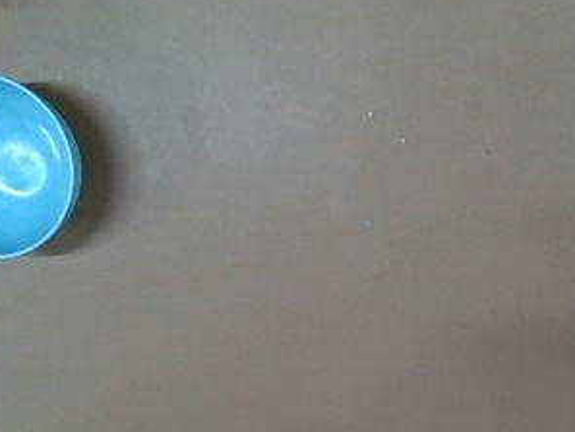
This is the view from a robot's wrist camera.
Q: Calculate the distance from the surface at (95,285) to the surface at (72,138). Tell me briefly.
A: About 12.4 cm, straight-line.
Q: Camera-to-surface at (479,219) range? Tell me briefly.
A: 58.6 cm or so.
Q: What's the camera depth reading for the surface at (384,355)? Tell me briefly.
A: About 60.8 cm from the camera.
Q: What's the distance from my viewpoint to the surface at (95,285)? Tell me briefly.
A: Approximately 64.6 cm.
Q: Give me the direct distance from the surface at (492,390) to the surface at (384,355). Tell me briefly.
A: About 9.5 cm apart.
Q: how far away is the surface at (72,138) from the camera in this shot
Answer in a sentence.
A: The depth is 59.7 cm.
